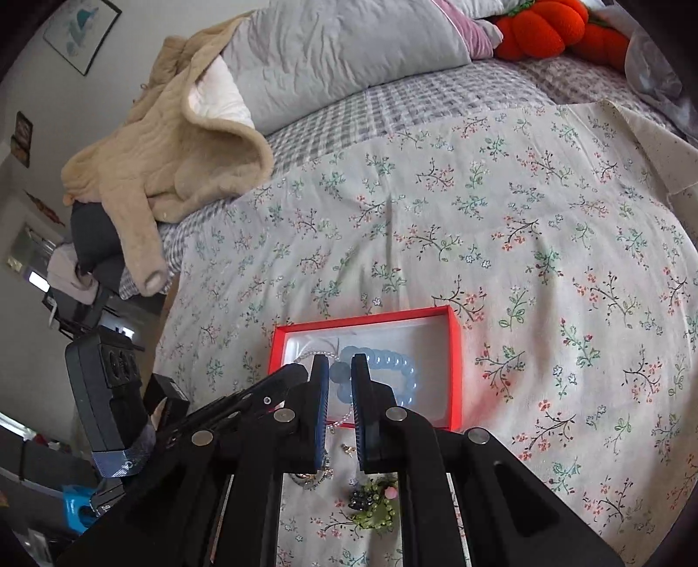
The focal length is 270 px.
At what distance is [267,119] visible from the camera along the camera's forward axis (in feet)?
1.946

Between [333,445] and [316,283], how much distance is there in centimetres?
20.2

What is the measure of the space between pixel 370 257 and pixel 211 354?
0.965ft

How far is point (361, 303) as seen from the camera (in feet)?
0.985

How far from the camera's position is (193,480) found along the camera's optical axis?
47 millimetres

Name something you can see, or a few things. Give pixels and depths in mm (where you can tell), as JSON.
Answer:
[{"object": "pale blue bead bracelet", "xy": [393, 364]}, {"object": "beige jacket", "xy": [174, 153], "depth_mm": 718}]

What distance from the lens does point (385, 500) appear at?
19.0 centimetres

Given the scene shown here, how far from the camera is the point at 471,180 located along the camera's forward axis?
31.2cm

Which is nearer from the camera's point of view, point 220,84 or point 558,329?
point 558,329

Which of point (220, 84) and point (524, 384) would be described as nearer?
point (524, 384)

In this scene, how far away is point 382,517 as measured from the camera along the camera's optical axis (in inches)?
7.20

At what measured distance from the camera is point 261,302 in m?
0.389

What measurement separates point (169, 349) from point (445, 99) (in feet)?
2.407

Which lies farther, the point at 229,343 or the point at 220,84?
the point at 220,84

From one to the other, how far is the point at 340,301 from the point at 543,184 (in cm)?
31.1

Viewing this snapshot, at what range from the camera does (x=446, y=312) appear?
0.644ft

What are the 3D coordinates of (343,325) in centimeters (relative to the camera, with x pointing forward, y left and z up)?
(24.7, -0.2, -2.9)

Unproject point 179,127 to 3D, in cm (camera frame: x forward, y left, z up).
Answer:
(66.5, 55.7, 57.6)
